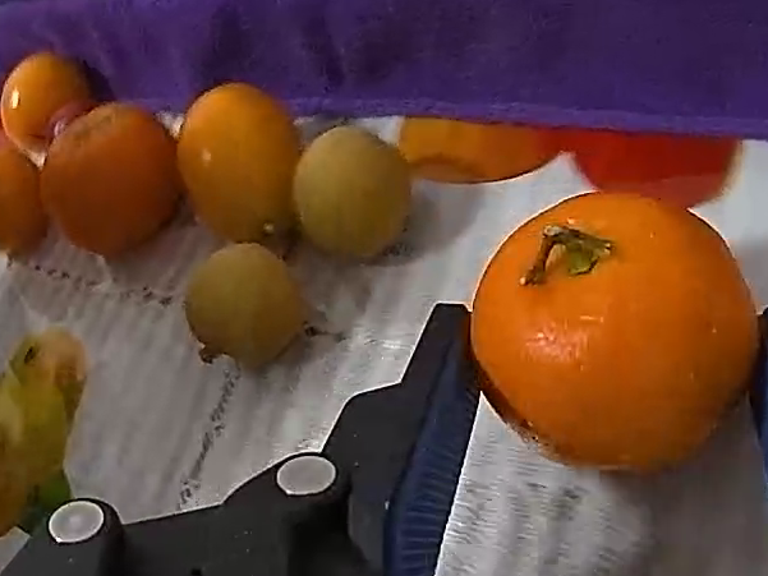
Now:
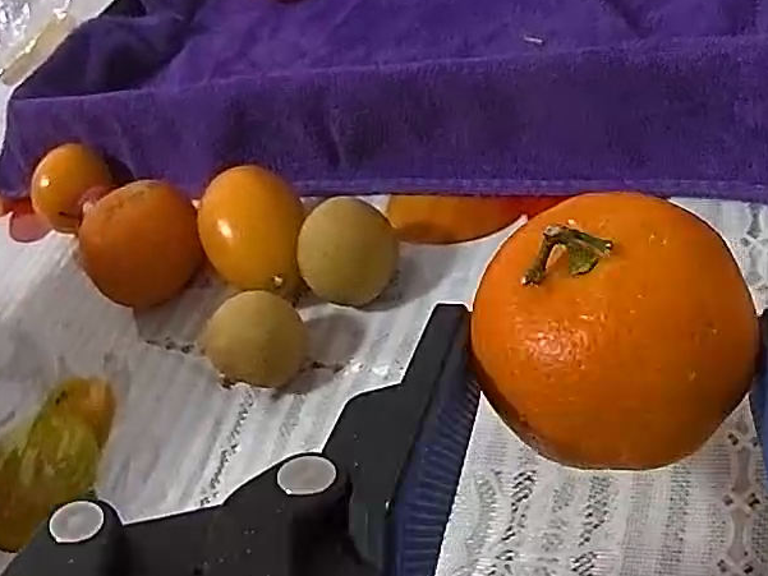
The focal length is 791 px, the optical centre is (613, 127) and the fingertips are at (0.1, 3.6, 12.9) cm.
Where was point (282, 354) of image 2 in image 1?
[275, 325]
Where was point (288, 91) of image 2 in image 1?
out of view
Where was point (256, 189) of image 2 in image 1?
[244, 116]
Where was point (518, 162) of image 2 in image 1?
[562, 88]
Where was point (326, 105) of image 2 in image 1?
[331, 14]
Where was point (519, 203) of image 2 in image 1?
[560, 137]
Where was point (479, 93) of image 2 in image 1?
[517, 5]
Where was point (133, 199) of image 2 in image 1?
[102, 127]
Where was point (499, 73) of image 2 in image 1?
out of view
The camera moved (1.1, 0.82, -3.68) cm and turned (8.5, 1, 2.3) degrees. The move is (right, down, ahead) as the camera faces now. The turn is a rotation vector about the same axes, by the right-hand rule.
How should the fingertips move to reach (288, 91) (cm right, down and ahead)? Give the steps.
Same point in image 1: out of view, so can't triangulate
Estimated depth ≈ 21.7 cm
Right of the camera ≈ -9.5 cm
Down from the camera ≈ -1.0 cm
From the fingertips = (right, down, depth) - fingertips = (-9.5, -1.0, 21.7) - (0.1, 3.6, 12.9) = (-9.6, -4.6, 8.8) cm
Between the fingers? no
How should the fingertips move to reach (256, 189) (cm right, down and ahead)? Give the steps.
Same point in image 1: (244, 116)
Lens distortion: too large to triangulate
Estimated depth ≈ 20.1 cm
Right of the camera ≈ -9.8 cm
Down from the camera ≈ 1.7 cm
From the fingertips = (right, down, depth) - fingertips = (-9.8, 1.7, 20.1) - (0.1, 3.6, 12.9) = (-9.9, -1.9, 7.2) cm
Between the fingers? no
